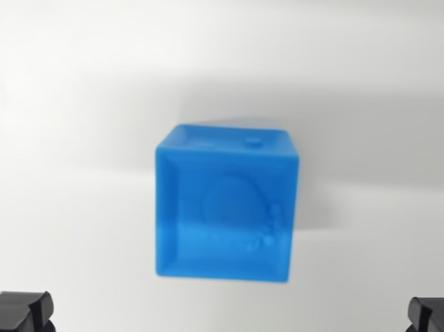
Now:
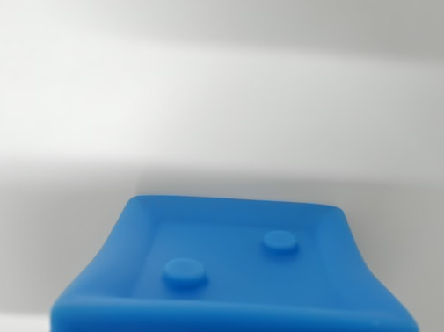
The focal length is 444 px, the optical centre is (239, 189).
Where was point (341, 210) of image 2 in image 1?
[287, 131]
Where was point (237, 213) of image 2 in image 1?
[229, 130]
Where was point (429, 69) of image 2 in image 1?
[325, 57]
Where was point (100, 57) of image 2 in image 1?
[159, 52]
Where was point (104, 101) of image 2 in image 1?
[160, 75]
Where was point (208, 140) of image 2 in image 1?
[214, 95]
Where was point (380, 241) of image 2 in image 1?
[306, 150]
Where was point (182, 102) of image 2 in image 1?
[200, 75]
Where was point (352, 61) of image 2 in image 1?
[286, 53]
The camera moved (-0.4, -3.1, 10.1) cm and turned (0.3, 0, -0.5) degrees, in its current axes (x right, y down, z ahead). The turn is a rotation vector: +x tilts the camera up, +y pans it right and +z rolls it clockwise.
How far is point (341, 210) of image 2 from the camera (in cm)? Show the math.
In image 1: (287, 131)
Lens distortion: small
Corrected for the turn = (287, 131) rotated by (-0.3, 0, 0.5) degrees = (287, 134)
Parallax in y = 134 - 210 = -76 px
Pixels from centre = 134 - 189 = -55 px
Depth = (focal length · move down - pixels from centre · move ahead) / parallax = (444 · (-3.1) - (-55) · 10.1) / (-76) = (-1376.4 - (-555.5)) / (-76) = -820.9 / (-76) = 10.8 cm
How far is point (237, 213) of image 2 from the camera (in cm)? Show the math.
In image 1: (229, 130)
Lens distortion: small
Corrected for the turn = (229, 130) rotated by (-0.3, 0, 0.5) degrees = (230, 132)
Parallax in y = 132 - 213 = -81 px
Pixels from centre = 132 - 189 = -57 px
Depth = (focal length · move down - pixels from centre · move ahead) / parallax = (444 · (-3.1) - (-57) · 10.1) / (-81) = (-1376.4 - (-575.7)) / (-81) = -800.7 / (-81) = 9.9 cm
